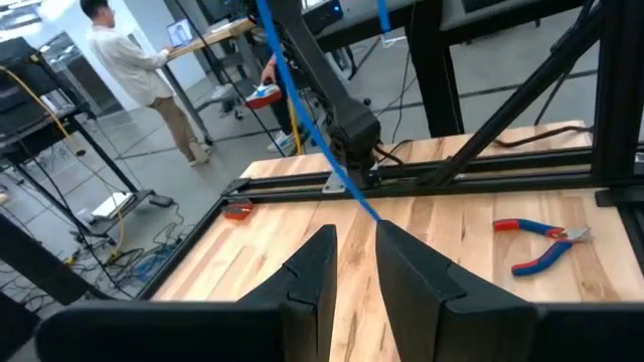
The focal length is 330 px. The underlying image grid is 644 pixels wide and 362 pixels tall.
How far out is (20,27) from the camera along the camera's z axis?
391.0cm

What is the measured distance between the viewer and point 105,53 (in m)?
2.433

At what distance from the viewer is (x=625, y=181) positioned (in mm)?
417

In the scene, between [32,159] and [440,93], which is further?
[32,159]

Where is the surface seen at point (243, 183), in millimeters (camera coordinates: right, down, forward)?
(-202, -1, 808)

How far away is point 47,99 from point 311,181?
2.483 meters

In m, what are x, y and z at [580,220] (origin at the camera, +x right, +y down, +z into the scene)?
(0.330, 0.047, 0.416)

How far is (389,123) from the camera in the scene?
2.327 m

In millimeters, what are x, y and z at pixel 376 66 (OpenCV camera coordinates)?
(547, -1226, 3398)

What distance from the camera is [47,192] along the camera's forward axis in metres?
2.485

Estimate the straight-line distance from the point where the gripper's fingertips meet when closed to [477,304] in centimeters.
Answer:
5.6

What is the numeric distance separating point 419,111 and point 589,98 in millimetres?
951

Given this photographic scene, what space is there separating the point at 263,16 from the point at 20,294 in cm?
274.6

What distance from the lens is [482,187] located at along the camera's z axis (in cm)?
50.9

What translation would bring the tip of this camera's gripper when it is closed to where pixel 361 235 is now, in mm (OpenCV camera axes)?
(52, 67, 432)

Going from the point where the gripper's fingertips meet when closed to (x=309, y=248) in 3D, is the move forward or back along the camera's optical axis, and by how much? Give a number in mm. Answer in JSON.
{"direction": "back", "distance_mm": 26}

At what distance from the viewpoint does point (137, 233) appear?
2.544 metres

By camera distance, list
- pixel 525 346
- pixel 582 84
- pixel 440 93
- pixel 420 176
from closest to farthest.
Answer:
1. pixel 525 346
2. pixel 420 176
3. pixel 440 93
4. pixel 582 84

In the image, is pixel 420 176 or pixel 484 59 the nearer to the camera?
pixel 420 176

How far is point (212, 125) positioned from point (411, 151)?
3825mm

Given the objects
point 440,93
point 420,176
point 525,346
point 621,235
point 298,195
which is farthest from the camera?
point 440,93

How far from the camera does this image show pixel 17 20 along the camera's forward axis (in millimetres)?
3880

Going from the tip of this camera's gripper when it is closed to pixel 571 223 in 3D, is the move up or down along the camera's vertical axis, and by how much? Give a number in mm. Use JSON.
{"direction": "down", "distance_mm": 32}

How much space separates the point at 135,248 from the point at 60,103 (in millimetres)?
1159

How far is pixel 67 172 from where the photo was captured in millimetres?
3270

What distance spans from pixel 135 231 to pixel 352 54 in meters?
2.851
